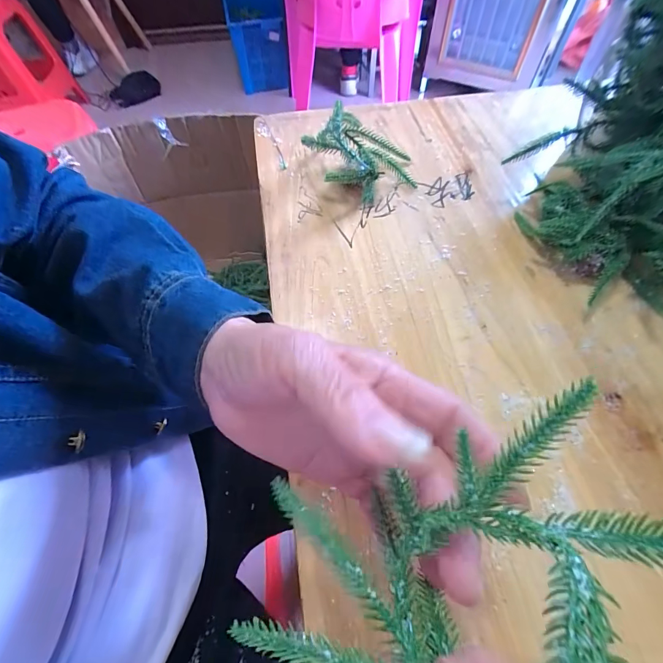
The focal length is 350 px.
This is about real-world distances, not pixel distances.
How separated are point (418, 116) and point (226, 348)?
0.42 meters

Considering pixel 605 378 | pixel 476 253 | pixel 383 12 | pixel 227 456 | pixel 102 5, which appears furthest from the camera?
pixel 102 5

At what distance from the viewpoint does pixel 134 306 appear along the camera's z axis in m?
0.20

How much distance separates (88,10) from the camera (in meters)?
1.71

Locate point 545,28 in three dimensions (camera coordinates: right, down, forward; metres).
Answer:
(0.886, -1.257, 1.450)

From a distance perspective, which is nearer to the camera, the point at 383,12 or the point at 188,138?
the point at 188,138

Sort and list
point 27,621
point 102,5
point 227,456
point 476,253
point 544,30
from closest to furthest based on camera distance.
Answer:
1. point 27,621
2. point 476,253
3. point 227,456
4. point 544,30
5. point 102,5

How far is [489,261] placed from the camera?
1.074ft

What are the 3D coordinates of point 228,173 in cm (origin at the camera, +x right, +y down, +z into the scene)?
(-29.5, -45.2, 99.8)

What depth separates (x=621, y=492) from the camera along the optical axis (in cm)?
22.9

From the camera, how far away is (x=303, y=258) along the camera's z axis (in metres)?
0.33

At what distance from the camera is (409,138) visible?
43.1 centimetres

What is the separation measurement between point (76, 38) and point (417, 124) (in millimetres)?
2386

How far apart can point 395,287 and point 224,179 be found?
0.89 m

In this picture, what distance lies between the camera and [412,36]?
1.63 meters

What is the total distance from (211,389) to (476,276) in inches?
10.06

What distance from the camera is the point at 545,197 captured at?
13.34 inches

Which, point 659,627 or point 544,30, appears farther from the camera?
point 544,30

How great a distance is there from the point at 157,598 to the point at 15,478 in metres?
0.15

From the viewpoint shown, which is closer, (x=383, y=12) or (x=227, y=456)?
(x=227, y=456)

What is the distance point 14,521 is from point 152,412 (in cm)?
11.6

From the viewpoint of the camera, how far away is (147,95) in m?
1.88

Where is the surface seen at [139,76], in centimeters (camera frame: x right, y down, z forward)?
(-103.2, -136.8, 187.7)
